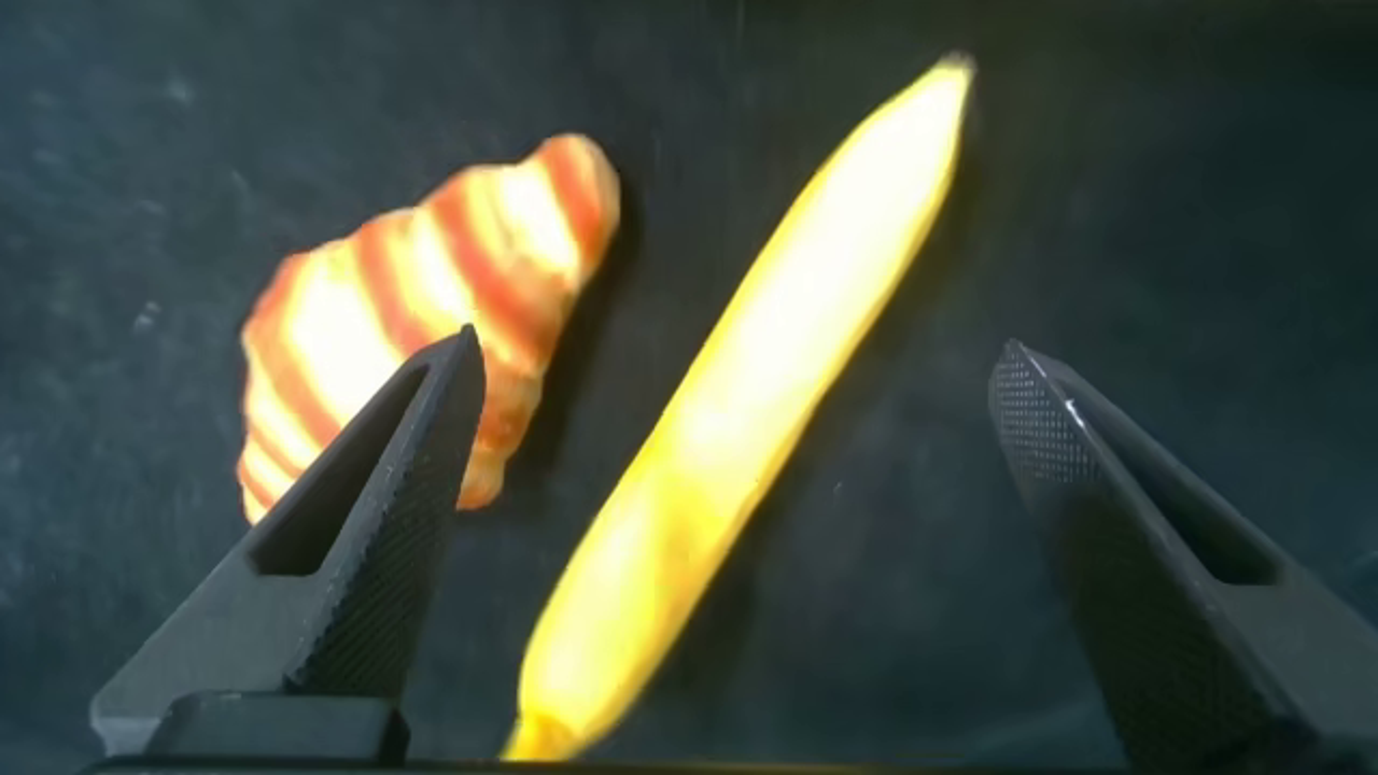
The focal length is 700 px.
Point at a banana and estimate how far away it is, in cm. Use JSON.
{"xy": [834, 259], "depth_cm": 17.1}
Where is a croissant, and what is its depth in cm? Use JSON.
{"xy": [485, 257], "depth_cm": 17.8}
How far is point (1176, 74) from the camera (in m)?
0.18
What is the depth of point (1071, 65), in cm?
18.3
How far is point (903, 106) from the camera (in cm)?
16.2
